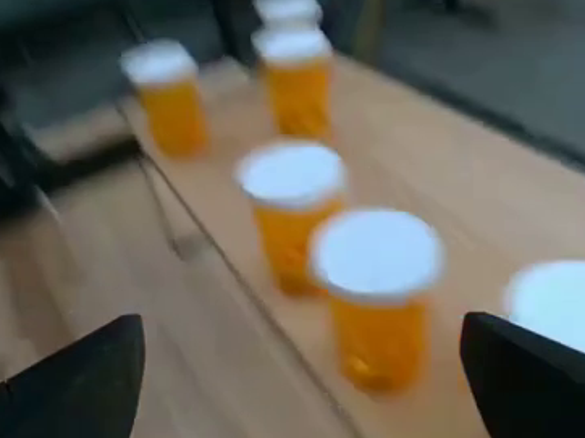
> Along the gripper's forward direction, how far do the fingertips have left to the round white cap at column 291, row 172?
13.5 centimeters
